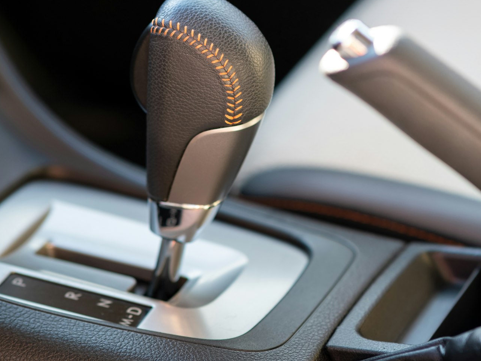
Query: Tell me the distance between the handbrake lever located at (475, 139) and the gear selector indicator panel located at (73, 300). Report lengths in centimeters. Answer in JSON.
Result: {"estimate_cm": 21.6}
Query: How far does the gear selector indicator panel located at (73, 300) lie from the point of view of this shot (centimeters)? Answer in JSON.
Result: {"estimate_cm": 53.4}
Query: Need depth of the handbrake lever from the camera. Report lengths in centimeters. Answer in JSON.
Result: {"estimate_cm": 42.0}
